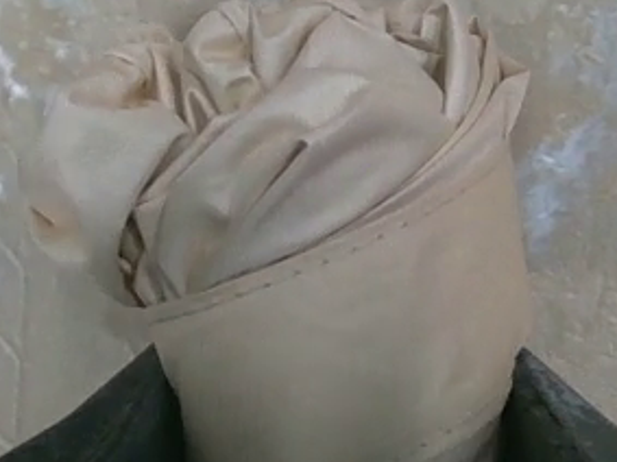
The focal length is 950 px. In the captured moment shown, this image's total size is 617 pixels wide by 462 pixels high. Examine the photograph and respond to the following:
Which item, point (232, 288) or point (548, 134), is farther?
point (548, 134)

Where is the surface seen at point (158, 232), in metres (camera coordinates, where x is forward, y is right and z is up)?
(0.117, -0.018, 0.000)

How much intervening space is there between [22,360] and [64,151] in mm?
62

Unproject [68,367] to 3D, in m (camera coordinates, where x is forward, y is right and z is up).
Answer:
(0.168, -0.042, -0.024)

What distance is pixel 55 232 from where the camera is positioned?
125 millimetres

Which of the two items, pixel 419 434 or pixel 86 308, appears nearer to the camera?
pixel 419 434

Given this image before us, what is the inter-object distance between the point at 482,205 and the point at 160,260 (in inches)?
1.64

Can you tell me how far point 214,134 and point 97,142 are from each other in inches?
0.59

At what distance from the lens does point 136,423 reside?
4.43 inches

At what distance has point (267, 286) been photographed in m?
0.117

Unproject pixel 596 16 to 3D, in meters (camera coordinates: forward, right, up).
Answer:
(0.156, 0.048, 0.036)

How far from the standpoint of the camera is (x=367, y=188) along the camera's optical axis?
115mm

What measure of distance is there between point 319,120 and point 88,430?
44 mm

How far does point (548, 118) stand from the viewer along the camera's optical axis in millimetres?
160

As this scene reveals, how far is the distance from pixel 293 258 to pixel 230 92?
2.2cm

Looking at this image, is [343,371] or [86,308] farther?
[86,308]

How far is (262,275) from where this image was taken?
0.382 feet

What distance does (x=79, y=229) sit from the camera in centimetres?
12.0

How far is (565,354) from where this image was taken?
172 millimetres

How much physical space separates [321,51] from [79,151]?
0.032 metres

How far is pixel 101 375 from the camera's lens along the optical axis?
6.62 inches
